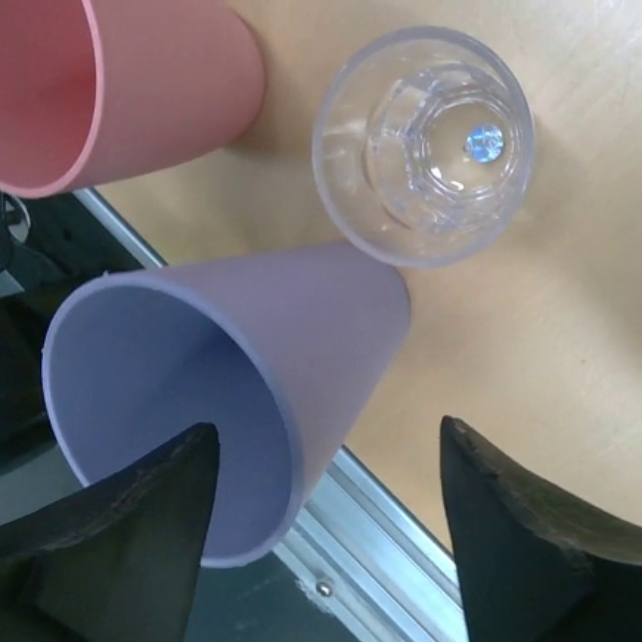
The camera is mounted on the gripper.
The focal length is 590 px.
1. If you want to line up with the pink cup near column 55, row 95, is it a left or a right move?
Left, that's it.
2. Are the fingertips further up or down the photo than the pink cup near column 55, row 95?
In the photo, the fingertips appear further down.
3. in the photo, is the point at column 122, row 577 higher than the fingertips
No.
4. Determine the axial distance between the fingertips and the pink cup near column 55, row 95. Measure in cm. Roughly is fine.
Something like 13 cm.
